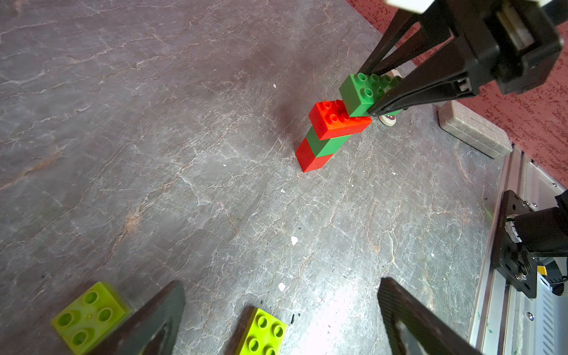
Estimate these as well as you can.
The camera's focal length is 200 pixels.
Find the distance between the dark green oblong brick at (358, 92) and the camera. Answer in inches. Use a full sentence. The range from the camera to the dark green oblong brick at (358, 92) is 7 in.
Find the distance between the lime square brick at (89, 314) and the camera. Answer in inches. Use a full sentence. The range from the camera to the lime square brick at (89, 314) is 6 in.
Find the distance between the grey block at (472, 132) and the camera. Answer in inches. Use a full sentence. The range from the camera to the grey block at (472, 132) is 17 in.
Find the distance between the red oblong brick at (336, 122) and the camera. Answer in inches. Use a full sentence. The range from the camera to the red oblong brick at (336, 122) is 8 in.
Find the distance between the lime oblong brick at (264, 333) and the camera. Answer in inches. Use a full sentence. The range from the camera to the lime oblong brick at (264, 333) is 7 in.
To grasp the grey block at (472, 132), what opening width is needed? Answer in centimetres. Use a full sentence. In reality, the grey block at (472, 132) is 7 cm wide.
